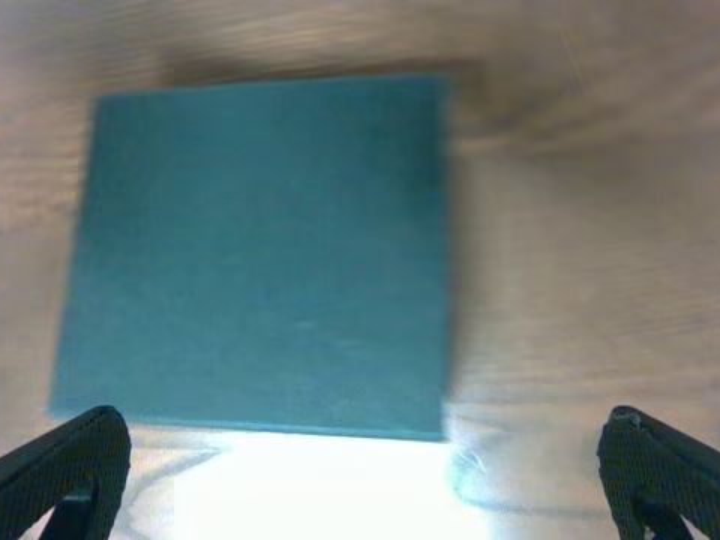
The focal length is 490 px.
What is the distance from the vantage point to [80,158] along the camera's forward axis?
1.221 feet

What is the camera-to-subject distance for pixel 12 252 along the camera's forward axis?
0.376m

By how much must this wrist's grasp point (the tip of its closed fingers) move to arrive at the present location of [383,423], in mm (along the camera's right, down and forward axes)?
(11, 36, 129)

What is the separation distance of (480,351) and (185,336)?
0.181 metres

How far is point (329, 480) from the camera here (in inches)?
12.83

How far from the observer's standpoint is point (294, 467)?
13.01 inches

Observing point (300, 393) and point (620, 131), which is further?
point (620, 131)

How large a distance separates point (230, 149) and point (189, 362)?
0.115 metres

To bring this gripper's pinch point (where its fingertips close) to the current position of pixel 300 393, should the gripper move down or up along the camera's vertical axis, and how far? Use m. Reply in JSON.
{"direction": "down", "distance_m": 0.025}

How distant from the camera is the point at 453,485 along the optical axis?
313mm

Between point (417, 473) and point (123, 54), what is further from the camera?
point (123, 54)

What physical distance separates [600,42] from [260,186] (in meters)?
0.243

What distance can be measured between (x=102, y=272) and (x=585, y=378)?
0.966 feet

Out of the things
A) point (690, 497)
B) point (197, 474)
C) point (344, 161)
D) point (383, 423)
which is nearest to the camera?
point (690, 497)

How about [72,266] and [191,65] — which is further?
[191,65]

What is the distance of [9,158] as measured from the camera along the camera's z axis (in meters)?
0.382

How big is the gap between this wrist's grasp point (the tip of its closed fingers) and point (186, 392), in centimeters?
17.7

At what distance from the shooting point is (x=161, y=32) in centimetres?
36.8

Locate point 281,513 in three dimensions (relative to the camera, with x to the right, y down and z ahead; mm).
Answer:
(-53, 165, 330)

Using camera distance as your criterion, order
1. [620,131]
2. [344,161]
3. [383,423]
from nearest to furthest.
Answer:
1. [383,423]
2. [344,161]
3. [620,131]

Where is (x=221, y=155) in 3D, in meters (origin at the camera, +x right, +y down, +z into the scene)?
(-0.075, -0.062, 0.263)

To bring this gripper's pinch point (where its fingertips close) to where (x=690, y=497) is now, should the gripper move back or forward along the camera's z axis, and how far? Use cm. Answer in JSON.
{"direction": "back", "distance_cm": 2.6}

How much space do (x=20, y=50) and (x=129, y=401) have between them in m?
0.318

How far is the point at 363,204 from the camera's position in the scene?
0.245 m

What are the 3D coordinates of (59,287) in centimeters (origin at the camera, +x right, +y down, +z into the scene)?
(-22.8, 1.3, 36.7)

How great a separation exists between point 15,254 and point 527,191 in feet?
1.256

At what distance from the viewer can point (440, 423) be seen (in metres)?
0.222
